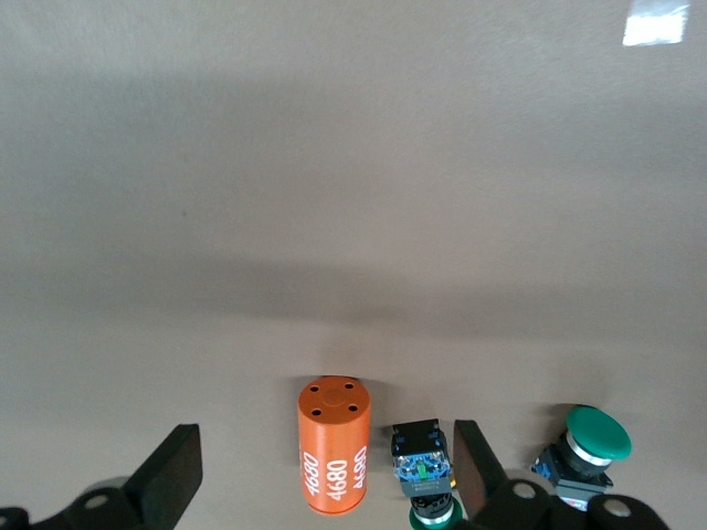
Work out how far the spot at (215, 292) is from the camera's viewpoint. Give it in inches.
Somewhere near 10.3 in.

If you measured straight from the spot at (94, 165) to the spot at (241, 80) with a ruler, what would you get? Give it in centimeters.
Around 9.6 cm, point to point.

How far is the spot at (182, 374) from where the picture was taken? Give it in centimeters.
Its depth is about 29.0 cm.

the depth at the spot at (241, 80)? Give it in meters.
That's 0.209 m.

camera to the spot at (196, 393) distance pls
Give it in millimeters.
Estimated at 296 mm.

